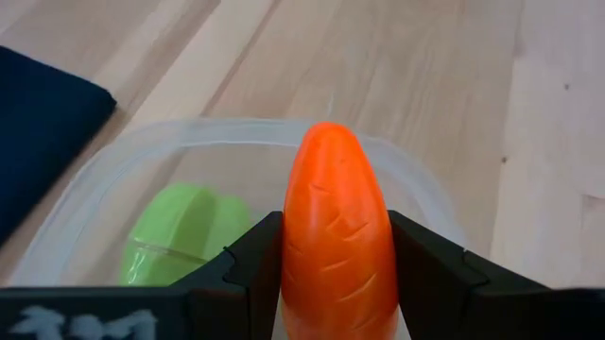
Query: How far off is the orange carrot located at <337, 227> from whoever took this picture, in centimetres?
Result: The orange carrot located at <337, 227> is at a depth of 8.4 cm.
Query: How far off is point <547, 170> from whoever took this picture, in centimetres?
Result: Point <547, 170> is at a depth of 18.6 cm.
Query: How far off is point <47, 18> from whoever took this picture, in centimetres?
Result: Point <47, 18> is at a depth of 24.5 cm.
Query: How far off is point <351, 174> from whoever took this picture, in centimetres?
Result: Point <351, 174> is at a depth of 9.2 cm.
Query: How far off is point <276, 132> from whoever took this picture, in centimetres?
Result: Point <276, 132> is at a depth of 19.7 cm.
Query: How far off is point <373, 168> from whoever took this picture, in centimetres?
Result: Point <373, 168> is at a depth of 18.6 cm.
